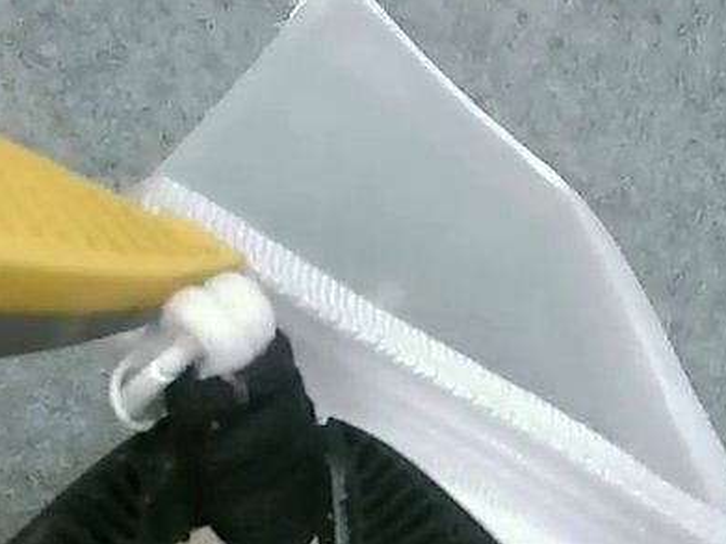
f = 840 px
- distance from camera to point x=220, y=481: 11.8 cm
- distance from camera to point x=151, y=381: 11.9 cm
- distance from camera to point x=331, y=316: 14.8 cm
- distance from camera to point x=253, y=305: 12.1 cm
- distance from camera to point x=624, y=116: 34.7 cm
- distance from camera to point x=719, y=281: 35.1 cm
